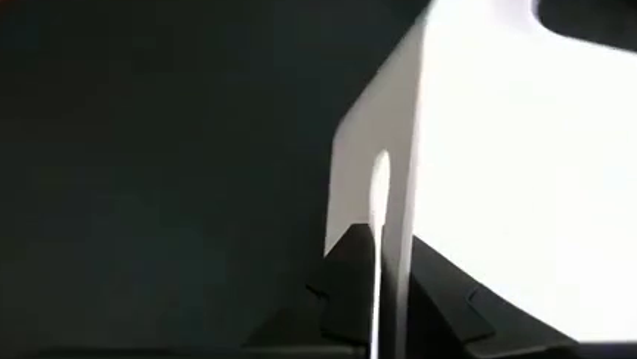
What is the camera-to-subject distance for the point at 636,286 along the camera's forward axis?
0.183 metres

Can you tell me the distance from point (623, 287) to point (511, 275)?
0.052 metres

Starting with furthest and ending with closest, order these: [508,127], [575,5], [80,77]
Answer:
[575,5]
[80,77]
[508,127]

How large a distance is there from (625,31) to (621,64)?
329 mm

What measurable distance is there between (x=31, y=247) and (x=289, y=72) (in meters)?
0.192

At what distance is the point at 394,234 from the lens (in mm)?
94

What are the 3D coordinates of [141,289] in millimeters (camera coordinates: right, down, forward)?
(-101, 63, 281)

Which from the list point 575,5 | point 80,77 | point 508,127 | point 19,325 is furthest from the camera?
point 575,5

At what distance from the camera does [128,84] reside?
1.024 ft

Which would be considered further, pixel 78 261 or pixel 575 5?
pixel 575 5

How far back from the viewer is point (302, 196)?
0.318 metres

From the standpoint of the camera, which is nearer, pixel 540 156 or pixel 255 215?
pixel 540 156

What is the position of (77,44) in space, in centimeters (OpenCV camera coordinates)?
(-15.4, -8.6, 31.1)

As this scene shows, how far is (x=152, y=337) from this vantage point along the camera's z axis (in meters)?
0.276

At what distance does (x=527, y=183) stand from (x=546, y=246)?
0.082 ft

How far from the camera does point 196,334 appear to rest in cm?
28.1

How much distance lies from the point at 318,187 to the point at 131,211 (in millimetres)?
116

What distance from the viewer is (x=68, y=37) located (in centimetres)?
31.1

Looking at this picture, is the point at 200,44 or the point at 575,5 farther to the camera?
the point at 575,5

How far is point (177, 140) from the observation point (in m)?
0.309

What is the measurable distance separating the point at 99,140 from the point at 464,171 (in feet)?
0.747

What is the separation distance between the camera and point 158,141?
30.6 centimetres

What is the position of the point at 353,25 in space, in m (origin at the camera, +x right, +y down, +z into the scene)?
(0.027, -0.118, 0.365)
